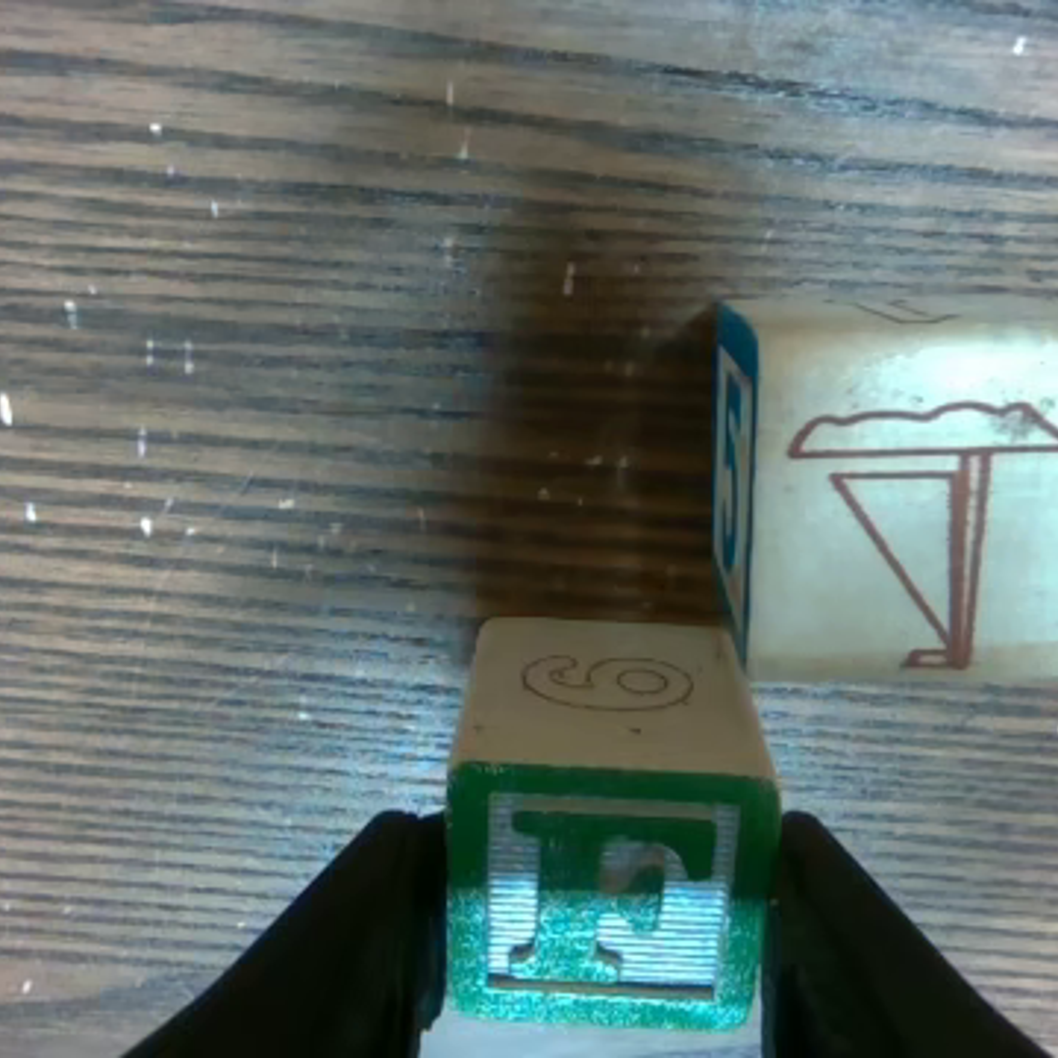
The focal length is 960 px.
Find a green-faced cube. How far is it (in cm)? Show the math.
Position in the image: (612, 792)
Edges: (446, 815), (778, 832)
Apparent size = sqrt((778 - 446)**2 + (832 - 815)**2) = 332 px
Real size ~ 3.0 cm
Distance = focal length * real size / apparent size = 960 * 3.0 / 332 = 8.7 cm
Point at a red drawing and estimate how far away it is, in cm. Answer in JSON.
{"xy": [971, 430], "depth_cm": 7.4}
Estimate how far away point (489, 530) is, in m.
0.11
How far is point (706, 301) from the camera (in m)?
0.10
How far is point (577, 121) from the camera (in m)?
0.10
